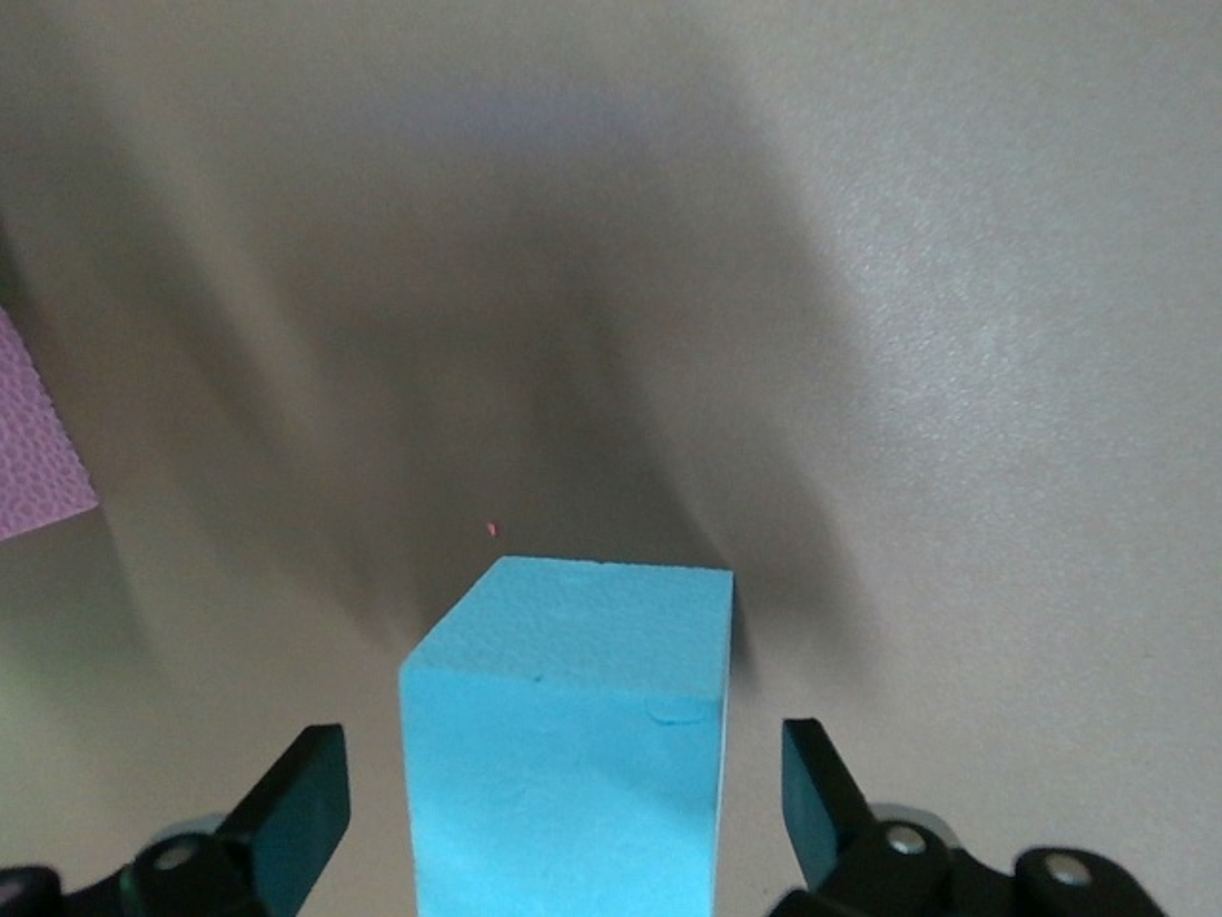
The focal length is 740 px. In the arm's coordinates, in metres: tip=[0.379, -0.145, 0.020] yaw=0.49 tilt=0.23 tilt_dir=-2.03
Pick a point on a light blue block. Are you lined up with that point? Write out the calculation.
Light blue block: at (562, 698)
Going straight down, the gripper lands at: (567, 730)
Gap right in the image ≈ 0.009 m
Gap up in the image ≈ 0.030 m
Image right, in the arm's axes = (cos(yaw), sin(yaw)) = (cos(0.49), sin(0.49)) = (0.882, 0.471)
Image up, in the arm's axes = (-sin(yaw), cos(yaw)) = (-0.471, 0.882)
Move = gap right × image right + gap up × image up = 0.009 × (0.882, 0.471) + 0.030 × (-0.471, 0.882) = (-0.006, 0.031) m
Target = tip + move = (0.379, -0.145) + (-0.006, 0.031) = (0.373, -0.114) m
Length of the move = √((-0.006)² + 0.031²) = 0.032 m
Lined up (within 0.02 m)? 0.032 ≥ 0.02, so no
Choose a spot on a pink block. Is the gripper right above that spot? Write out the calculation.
Pink block: at (44, 482)
Going straight down, the gripper lands at: (567, 730)
Gap right in the image ≈ -0.142 m
Gap up in the image ≈ 0.048 m
Image right, in the arm's axes = (cos(yaw), sin(yaw)) = (cos(0.49), sin(0.49)) = (0.882, 0.471)
Image up, in the arm's axes = (-sin(yaw), cos(yaw)) = (-0.471, 0.882)
Move = gap right × image right + gap up × image up = -0.142 × (0.882, 0.471) + 0.048 × (-0.471, 0.882) = (-0.148, -0.025) m
Target = tip + move = (0.379, -0.145) + (-0.148, -0.025) = (0.231, -0.170) m
Length of the move = √((-0.148)² + (-0.025)²) = 0.150 m
Lined up (within 0.02 m)? 0.150 ≥ 0.02, so no
